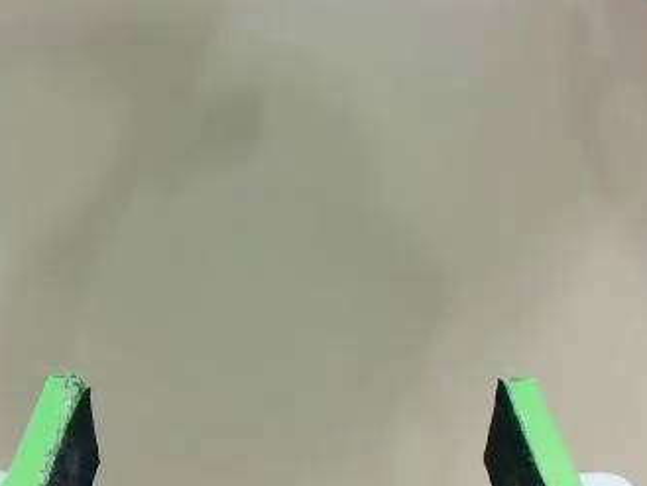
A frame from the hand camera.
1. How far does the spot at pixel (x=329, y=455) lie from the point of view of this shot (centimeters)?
32.4
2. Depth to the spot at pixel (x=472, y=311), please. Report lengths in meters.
0.375
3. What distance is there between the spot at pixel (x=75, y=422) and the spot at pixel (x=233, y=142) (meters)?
0.277
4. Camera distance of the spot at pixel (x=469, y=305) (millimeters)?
377
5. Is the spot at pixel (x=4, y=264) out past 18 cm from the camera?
yes
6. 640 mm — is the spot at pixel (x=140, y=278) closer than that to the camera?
yes
